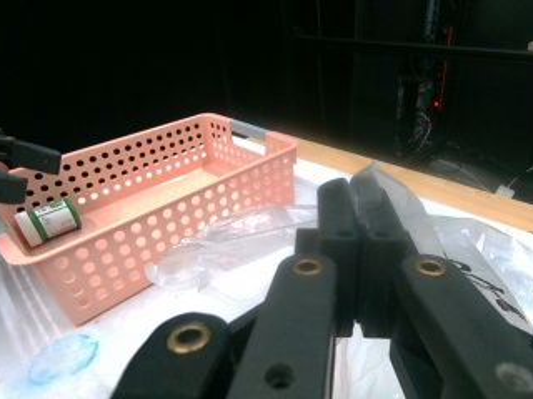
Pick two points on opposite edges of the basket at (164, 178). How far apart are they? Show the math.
Real size ~ 29.7 cm
Edges: (16, 265), (256, 128)
Apparent size = sqrt((256 - 16)**2 + (265 - 128)**2) = 276 px
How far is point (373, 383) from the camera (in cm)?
24.2
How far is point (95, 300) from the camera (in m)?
0.31
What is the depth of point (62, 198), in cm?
44.3
